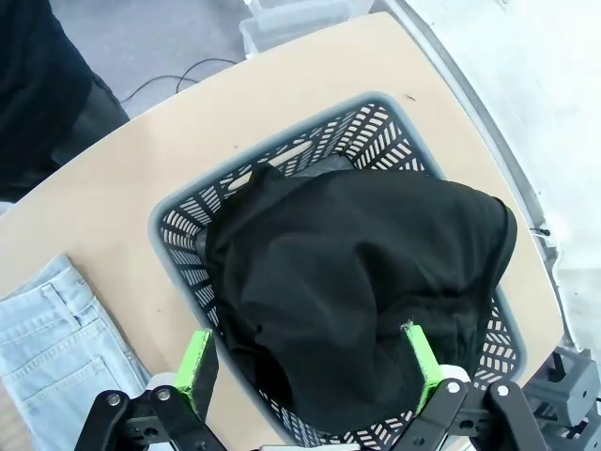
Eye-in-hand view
(1) depth check: point <199, 74> vs point <533, 314>, which is farther
Solution: The farther one is point <199, 74>.
(2) For this image, determine the depth of point <318, 290>.
Solution: Roughly 0.17 metres.
(3) Looking at this photo, would you say point <476, 233> is nearer to the camera than point <577, 320>? (Y/N)
Solution: Y
(4) How far is point <476, 233> located from point <533, 314>?
Solution: Roughly 0.33 metres.
(5) Let me check the distance from point <556, 201> to point <577, 320>.
Solution: About 0.67 metres apart.
(6) Along the viewing direction, how far away is point <556, 201>?
Solution: 1.29 metres from the camera.
